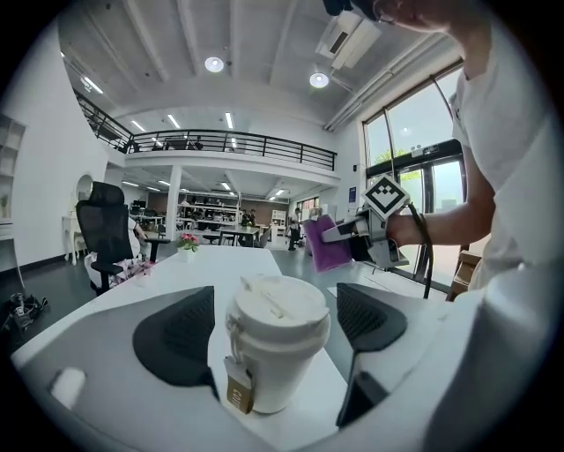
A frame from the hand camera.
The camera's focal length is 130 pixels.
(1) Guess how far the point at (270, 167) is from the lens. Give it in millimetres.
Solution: I'd estimate 3941 millimetres.
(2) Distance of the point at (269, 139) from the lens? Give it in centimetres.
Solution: The point at (269, 139) sits about 417.2 centimetres away.
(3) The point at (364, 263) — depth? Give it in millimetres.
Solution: About 3397 millimetres.
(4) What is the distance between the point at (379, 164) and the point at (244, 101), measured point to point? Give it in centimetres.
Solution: Estimated: 510.7 centimetres.
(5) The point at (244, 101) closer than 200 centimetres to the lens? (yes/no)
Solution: No.
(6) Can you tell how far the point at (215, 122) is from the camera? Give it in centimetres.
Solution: Approximately 523.1 centimetres.
